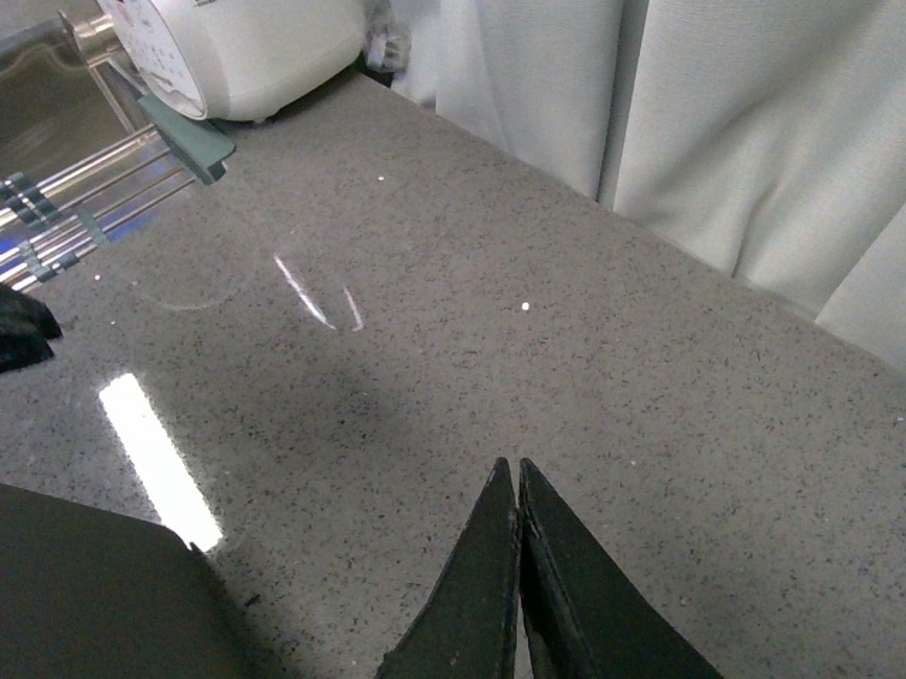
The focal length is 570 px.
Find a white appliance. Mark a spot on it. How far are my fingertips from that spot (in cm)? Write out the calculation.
Where the fingertips would meet: at (498, 472), depth ≈ 10.0 cm
White appliance: at (242, 48), depth ≈ 49.5 cm
Forward = object depth - fingertip depth = 49.5 - 10.0 = 39.5 cm
Right of the fingertips ≈ -19.5 cm
Down from the fingertips ≈ -28.7 cm
Distance = sqrt(forward^2 + right^2 + down^2) = sqrt(39.5^2 + (-19.5)^2 + (-28.7)^2) = 52.6 cm
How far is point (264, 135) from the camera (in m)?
0.565
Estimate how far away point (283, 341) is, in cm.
39.8
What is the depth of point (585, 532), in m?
0.080
